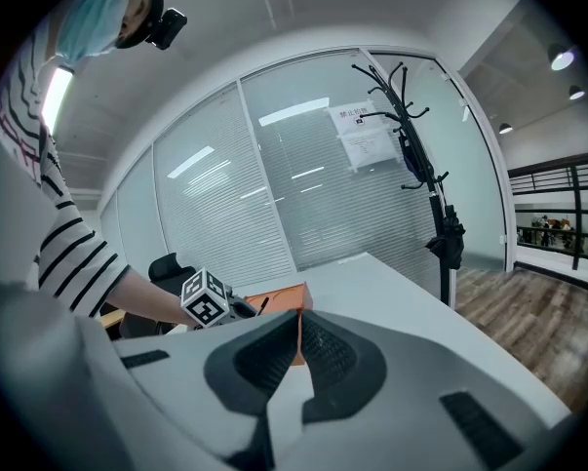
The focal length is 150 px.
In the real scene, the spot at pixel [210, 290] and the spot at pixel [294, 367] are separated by 234 millimeters, point to point.
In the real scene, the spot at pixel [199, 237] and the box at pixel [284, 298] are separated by 965 millimeters, point to point.
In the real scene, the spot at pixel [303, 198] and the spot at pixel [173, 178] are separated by 1193 millimeters, point to point.
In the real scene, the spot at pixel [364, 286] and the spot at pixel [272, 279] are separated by 634 millimeters, point to point.
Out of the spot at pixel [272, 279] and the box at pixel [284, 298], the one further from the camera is the spot at pixel [272, 279].
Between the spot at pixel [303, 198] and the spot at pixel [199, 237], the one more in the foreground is the spot at pixel [303, 198].
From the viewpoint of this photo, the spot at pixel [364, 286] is 482 millimeters away.
